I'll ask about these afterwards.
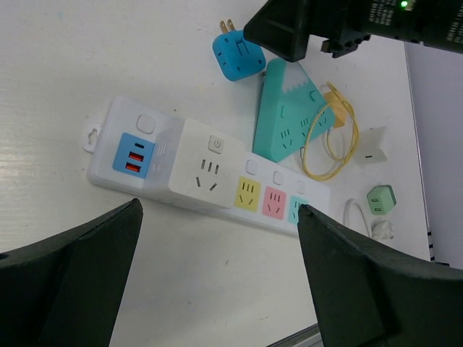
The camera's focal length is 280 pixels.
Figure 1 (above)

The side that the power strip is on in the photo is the left.
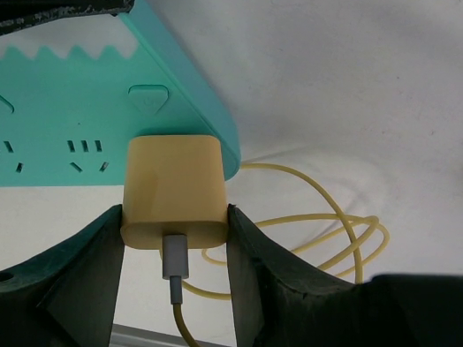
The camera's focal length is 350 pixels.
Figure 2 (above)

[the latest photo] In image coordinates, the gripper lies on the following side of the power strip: right.
